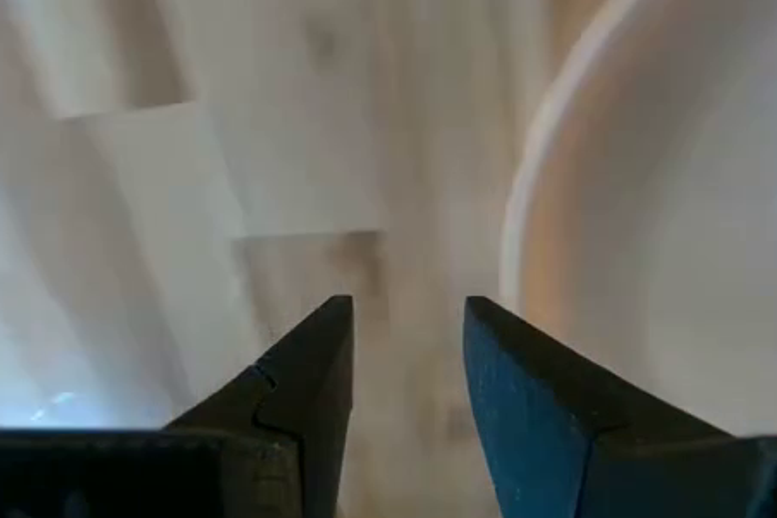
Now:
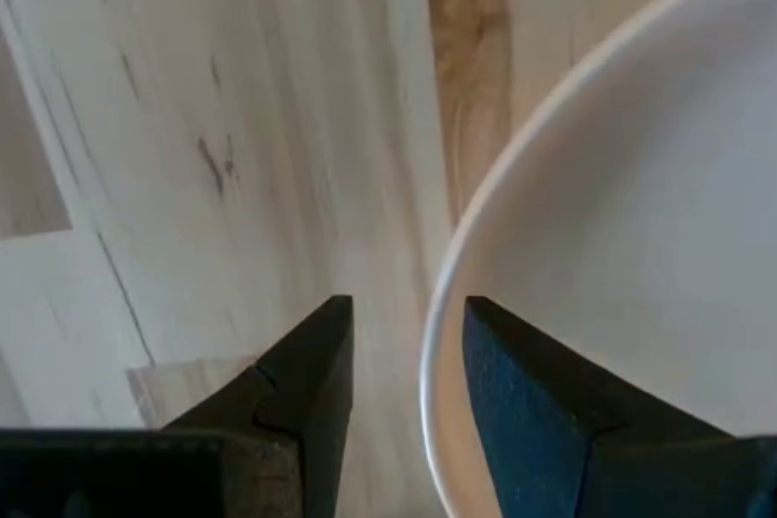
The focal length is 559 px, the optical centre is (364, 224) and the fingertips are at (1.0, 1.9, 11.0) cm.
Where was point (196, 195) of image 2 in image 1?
[304, 71]
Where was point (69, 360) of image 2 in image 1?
[185, 228]
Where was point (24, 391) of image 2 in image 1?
[147, 250]
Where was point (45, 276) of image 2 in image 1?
[169, 147]
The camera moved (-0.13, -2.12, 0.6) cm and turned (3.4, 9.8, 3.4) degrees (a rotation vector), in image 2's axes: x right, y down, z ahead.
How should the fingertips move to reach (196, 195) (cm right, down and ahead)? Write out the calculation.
Match in image 1: (304, 71)
Lens distortion: small
With the camera's turn undone = (304, 71) rotated by (-3.4, -9.8, -3.4) degrees = (198, 108)
Disparity in y = 108 - 195 = -87 px
Pixels from centre = 108 - 224 = -116 px
Depth = (focal length * move down - pixels from centre * move ahead) / disparity = (559 * (-2.12) - (-116) * 0.6) / (-87) = (-1185.08 - (-69.6)) / (-87) = -1115.48 / (-87) = 12.8 cm
Right of the camera = (x - centre x) * depth / focal length = (196 - 364) * 12.8 / 559 = -3.8 cm
Down from the camera = (y - centre y) * depth / focal length = (195 - 224) * 12.8 / 559 = -0.7 cm
Offset = (right, down, depth) - fingertips = (-3.8, -0.7, 12.8) - (1.0, 1.9, 11.0) = (-4.8, -2.6, 1.8) cm
If I closed now, would that point be between the fingertips? no
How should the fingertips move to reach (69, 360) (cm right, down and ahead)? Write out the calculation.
Match in image 1: (185, 228)
Lens distortion: small
With the camera's turn undone = (185, 228) rotated by (-3.4, -9.8, -3.4) degrees = (73, 277)
Disparity in y = 277 - 360 = -83 px
Pixels from centre = 277 - 224 = 53 px
Depth = (focal length * move down - pixels from centre * move ahead) / disparity = (559 * (-2.12) - 53 * 0.6) / (-83) = (-1185.08 - 31.8) / (-83) = -1216.88 / (-83) = 14.7 cm
Right of the camera = (x - centre x) * depth / focal length = (69 - 364) * 14.7 / 559 = -7.8 cm
Down from the camera = (y - centre y) * depth / focal length = (360 - 224) * 14.7 / 559 = 3.6 cm
Offset = (right, down, depth) - fingertips = (-7.8, 3.6, 14.7) - (1.0, 1.9, 11.0) = (-8.8, 1.7, 3.7) cm
If I closed now, would that point be between the fingertips? no
